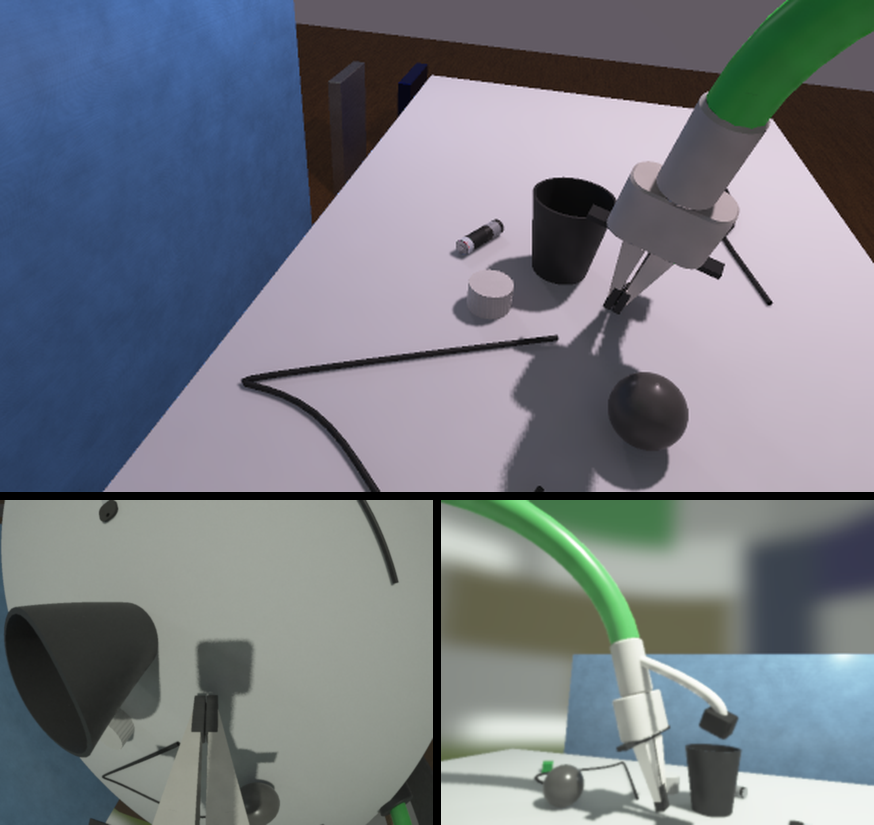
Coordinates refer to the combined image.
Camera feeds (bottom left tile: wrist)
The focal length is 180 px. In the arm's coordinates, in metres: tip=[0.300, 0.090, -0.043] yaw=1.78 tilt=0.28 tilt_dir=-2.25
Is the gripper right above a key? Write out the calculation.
Key: pixel (107, 510)
Where the gripper would land: (209, 694)
Offset right in the picture ≈ -0.077 m
Offset up in the picture ≈ 0.157 m
Picture right, in the arm's axes = (cos(yaw), sin(yaw)) = (cos(1.78), sin(1.78)) = (-0.208, 0.978)
Picture up, in the arm's axes = (-sin(yaw), cos(yaw)) = (-0.978, -0.208)
Move = offset right * picture right + offset up * picture up = -0.077 * (-0.208, 0.978) + 0.157 * (-0.978, -0.208) = (-0.138, -0.108) m
New position = tip + move = (0.300, 0.090) + (-0.138, -0.108) = (0.162, -0.018) m
Distance to move = sqrt((-0.138)^2 + (-0.108)^2) = 0.175 m
Lined up (within 0.02 m)? 0.175 >= 0.02, so no
